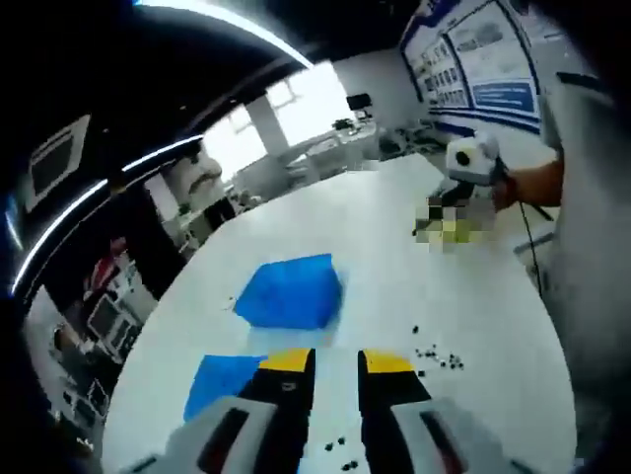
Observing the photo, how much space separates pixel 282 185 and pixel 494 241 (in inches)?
83.81

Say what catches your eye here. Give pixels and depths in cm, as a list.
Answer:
- white table (394,247): 38.1 cm

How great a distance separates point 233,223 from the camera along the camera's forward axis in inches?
42.11

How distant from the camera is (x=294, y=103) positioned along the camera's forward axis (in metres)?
3.448

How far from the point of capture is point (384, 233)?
43.0 centimetres

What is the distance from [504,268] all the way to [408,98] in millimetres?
4222

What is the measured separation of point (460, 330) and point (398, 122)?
4.237m

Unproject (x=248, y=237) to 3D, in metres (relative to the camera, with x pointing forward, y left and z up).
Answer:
(0.756, 0.311, 0.072)

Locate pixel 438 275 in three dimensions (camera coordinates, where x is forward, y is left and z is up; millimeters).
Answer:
(288, -167, -29)

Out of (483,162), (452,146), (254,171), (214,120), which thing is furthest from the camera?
(214,120)

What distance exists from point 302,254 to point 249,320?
21.0 centimetres

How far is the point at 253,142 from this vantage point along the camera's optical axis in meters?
3.956

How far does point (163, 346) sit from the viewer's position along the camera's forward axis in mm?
421

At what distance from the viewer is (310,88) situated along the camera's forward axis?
10.626ft

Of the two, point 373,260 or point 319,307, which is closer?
point 319,307

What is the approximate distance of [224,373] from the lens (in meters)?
0.250

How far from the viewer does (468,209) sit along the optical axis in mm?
232

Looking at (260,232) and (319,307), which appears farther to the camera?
(260,232)
